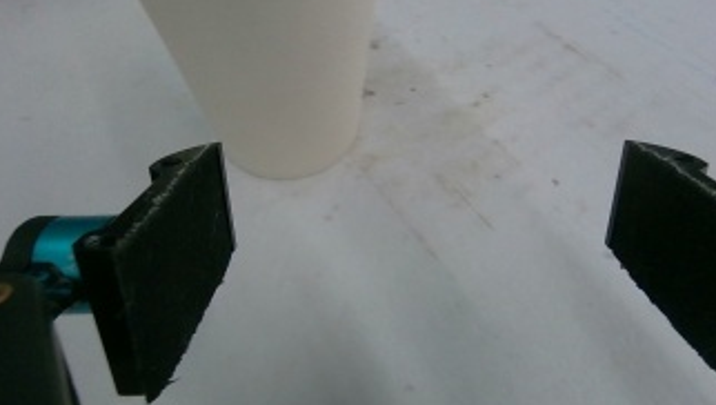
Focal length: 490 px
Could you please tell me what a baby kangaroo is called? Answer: A baby kangaroo is called a joey.
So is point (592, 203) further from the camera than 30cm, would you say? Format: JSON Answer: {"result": false}
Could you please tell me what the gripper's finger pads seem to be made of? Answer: They seem to be made of a black, rubbery or foam-like material.
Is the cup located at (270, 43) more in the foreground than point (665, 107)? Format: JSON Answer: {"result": true}
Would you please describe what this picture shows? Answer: A plain white cup stands on a scuffed, stained white surface, seen from between the two black pads of a gripper.
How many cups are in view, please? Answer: Just one cup.
